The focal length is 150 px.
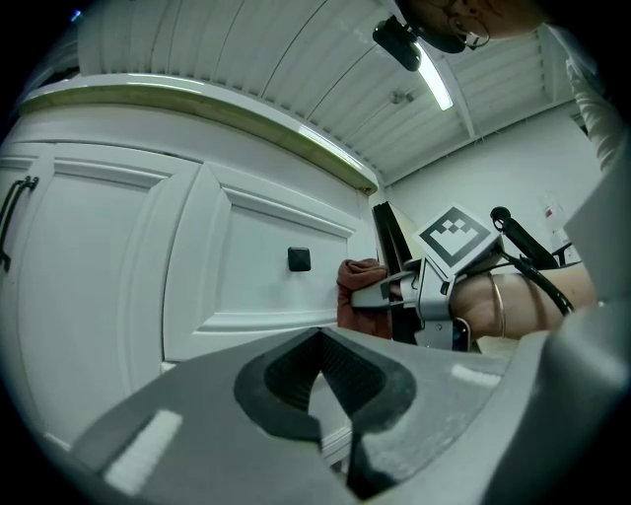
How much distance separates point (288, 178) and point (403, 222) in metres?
2.21

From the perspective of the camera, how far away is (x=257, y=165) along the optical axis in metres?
0.20

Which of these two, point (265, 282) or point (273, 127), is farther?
point (273, 127)

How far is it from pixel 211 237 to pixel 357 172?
306 millimetres

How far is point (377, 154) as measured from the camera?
238.4 cm

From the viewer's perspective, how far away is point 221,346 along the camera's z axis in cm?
11.9

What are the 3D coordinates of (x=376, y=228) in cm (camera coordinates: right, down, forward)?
(87.2, -34.8, 205.1)

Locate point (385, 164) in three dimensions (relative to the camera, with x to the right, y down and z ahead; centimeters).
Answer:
(139.7, -178.8, 259.3)

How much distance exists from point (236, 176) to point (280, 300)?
0.17 m

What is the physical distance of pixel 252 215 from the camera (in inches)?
6.97

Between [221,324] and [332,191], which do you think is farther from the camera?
[332,191]

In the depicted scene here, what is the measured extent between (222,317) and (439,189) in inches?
126.06

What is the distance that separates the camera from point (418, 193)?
7.796 feet

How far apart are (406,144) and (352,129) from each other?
3.355 ft

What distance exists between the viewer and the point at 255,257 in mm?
169

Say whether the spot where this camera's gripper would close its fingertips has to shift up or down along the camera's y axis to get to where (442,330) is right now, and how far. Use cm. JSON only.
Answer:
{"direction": "down", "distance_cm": 1.8}

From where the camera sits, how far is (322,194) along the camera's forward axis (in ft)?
0.87

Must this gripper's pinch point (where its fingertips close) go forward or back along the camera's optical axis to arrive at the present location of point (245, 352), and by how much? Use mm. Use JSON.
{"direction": "back", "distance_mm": 44}

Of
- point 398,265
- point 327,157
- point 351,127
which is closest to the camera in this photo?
point 327,157

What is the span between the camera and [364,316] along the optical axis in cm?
18.5

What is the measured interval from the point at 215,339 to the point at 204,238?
0.10 metres

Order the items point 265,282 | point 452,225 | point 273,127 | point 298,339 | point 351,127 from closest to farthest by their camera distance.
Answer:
point 298,339
point 452,225
point 265,282
point 273,127
point 351,127

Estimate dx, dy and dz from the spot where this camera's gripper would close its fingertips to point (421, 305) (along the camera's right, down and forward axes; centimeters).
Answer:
(8.6, -0.6, 0.2)

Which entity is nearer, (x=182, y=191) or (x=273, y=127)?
(x=182, y=191)

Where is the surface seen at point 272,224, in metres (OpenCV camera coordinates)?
(-0.058, -0.037, 0.191)

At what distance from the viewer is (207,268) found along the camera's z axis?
0.433 ft

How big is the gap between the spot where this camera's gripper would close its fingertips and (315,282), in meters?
0.10
